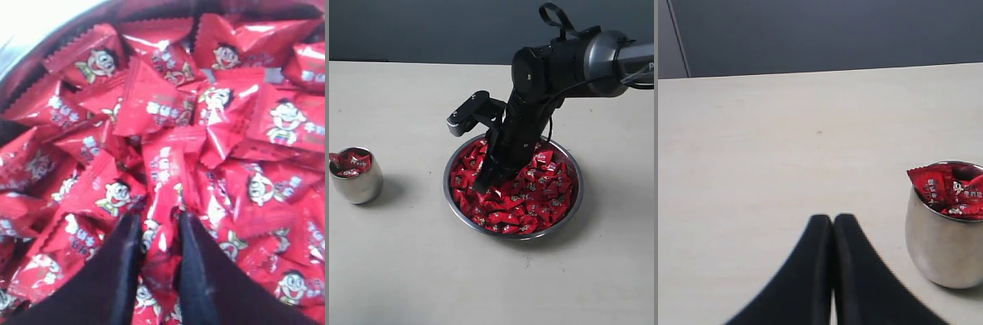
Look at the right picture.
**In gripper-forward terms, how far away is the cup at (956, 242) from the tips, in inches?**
approximately 5.9 in

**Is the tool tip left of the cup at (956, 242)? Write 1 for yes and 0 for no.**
1

